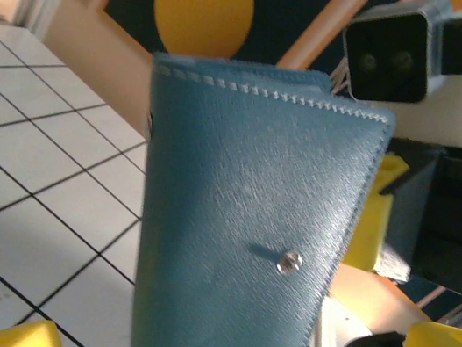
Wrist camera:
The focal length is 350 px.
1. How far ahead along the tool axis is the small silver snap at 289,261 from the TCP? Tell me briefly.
Around 0.020m forward.
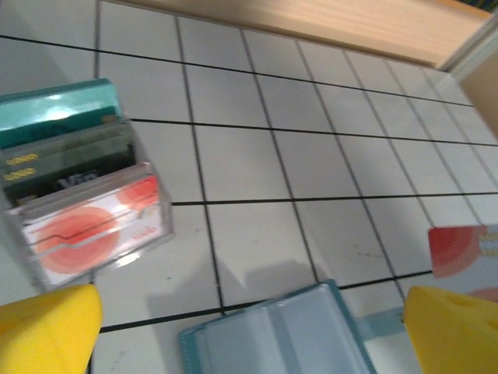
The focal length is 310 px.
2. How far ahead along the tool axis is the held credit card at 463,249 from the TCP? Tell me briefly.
Around 0.061m forward.
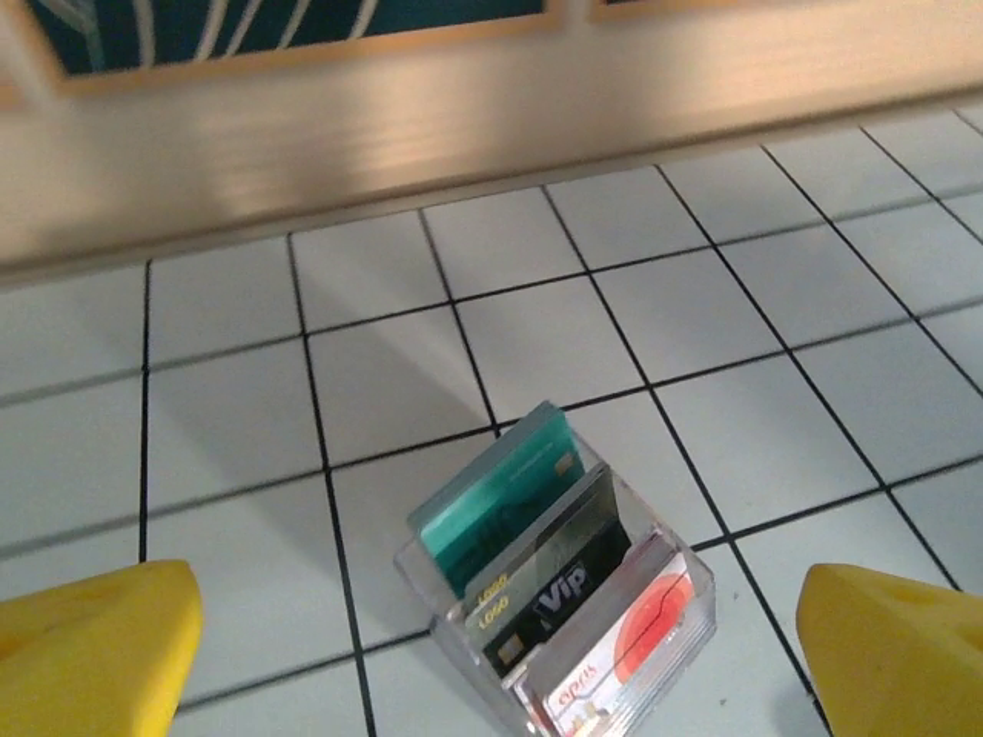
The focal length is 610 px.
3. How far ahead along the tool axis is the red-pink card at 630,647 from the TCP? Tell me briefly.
Around 0.108m forward.
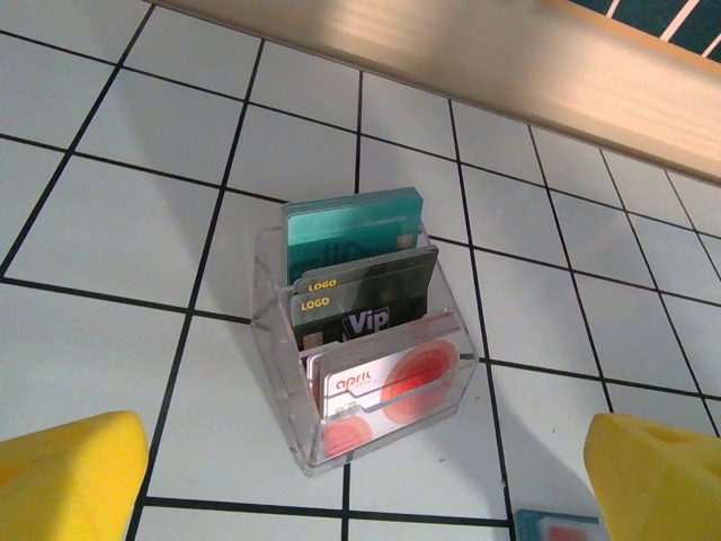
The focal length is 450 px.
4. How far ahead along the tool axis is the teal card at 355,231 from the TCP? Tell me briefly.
Around 0.163m forward.
